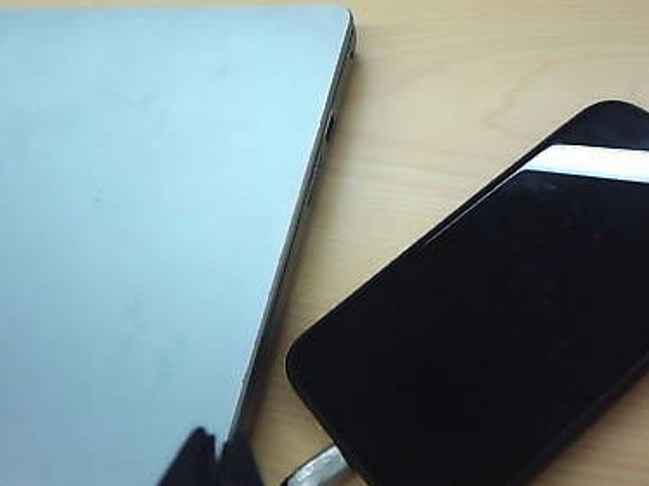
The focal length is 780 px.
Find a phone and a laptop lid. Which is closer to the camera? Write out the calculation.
Phone: pixel (452, 376), depth ≈ 24.3 cm
Laptop lid: pixel (18, 281), depth ≈ 29.5 cm
Comparison: 24.3 < 29.5
Closer to the camera: phone
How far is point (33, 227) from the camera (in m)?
0.311
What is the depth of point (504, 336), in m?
0.247
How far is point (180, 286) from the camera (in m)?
0.278
